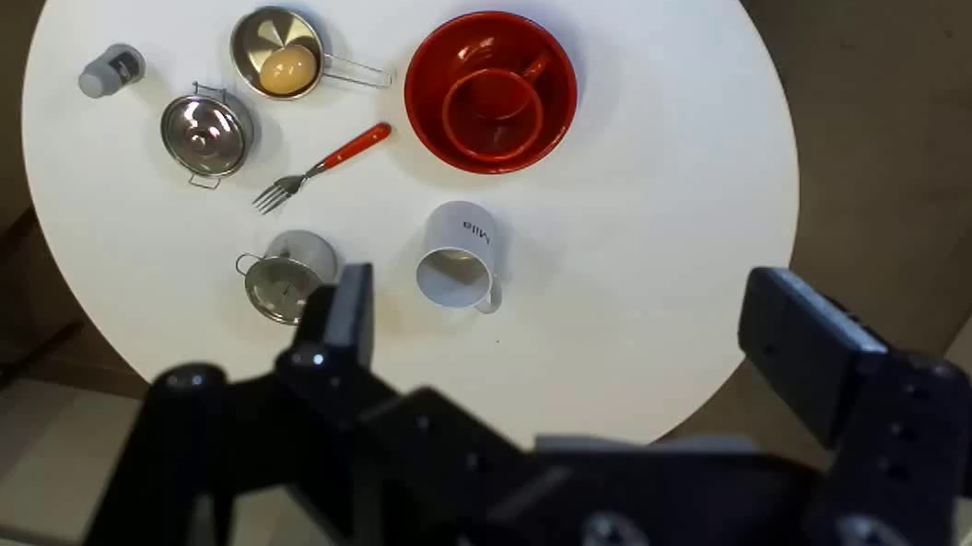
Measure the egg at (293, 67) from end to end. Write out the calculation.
True size ≈ 6.5 cm
Edges: (260, 84), (314, 57)
Size in pixels = √((314 - 260)² + (84 - 57)²) = 60 px
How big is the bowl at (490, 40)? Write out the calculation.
True size ≈ 16.4 cm
Edges: (404, 92), (577, 92)
Size in pixels = 577 - 404 = 173 px
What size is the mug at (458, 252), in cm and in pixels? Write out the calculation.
True size ≈ 12.0 cm
Edges: (458, 201), (458, 307)
Size in pixels = 307 - 201 = 106 px
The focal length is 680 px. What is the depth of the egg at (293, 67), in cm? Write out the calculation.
Distance from the camera = focal length · true size / size in pixels = 680 · 6.5 / 60 = 73.7 cm
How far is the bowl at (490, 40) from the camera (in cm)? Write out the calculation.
Distance from the camera = focal length · true size / size in pixels = 680 · 16.4 / 173 = 64.5 cm
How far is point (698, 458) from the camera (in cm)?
9.6
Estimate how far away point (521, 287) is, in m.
0.82
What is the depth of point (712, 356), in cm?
82.4
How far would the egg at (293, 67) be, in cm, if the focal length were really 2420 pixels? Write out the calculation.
Distance from the camera = focal length · true size / size in pixels = 2420 · 6.5 / 60 = 262.2 cm
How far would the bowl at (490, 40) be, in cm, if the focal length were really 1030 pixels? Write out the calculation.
Distance from the camera = focal length · true size / size in pixels = 1030 · 16.4 / 173 = 97.6 cm
